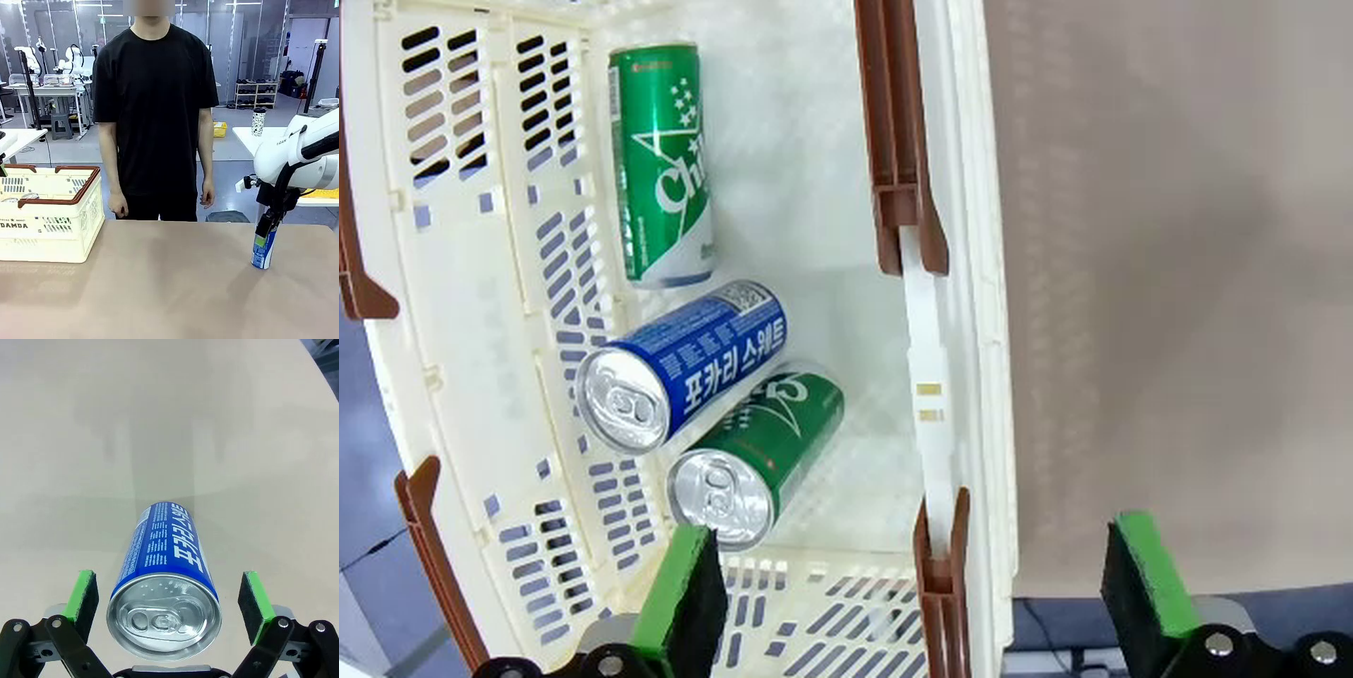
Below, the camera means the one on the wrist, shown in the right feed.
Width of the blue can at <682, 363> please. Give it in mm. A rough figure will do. about 49mm
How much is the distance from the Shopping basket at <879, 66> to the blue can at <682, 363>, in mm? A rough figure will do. about 186mm
